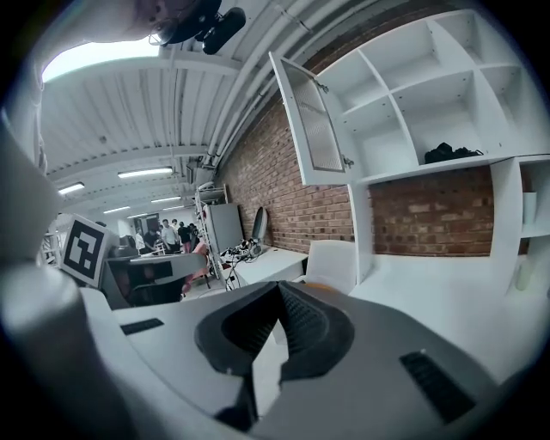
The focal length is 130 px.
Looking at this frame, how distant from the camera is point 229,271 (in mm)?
1552

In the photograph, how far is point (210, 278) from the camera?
2.47 meters

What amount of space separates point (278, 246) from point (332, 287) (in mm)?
862

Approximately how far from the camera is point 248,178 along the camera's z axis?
1.92 meters

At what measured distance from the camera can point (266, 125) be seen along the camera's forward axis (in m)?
1.37

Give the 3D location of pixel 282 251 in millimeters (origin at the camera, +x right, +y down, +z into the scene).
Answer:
(49, 385, 1454)

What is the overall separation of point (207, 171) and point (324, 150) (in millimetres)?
3398

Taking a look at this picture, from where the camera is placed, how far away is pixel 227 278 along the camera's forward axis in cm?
156.9

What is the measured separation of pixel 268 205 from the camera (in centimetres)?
162.9

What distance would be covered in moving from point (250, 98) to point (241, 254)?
175.9cm

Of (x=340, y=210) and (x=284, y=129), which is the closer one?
(x=340, y=210)

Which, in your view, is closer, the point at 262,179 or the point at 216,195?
the point at 262,179

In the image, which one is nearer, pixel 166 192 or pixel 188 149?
pixel 188 149

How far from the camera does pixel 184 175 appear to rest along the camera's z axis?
337.2 cm

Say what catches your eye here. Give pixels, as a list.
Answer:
- white mesh-panelled cabinet door [309,119]

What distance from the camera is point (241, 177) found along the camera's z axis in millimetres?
2106

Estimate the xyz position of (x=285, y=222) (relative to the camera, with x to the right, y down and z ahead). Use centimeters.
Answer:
(8.5, 4.8, 141.8)

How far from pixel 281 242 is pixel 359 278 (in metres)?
1.06
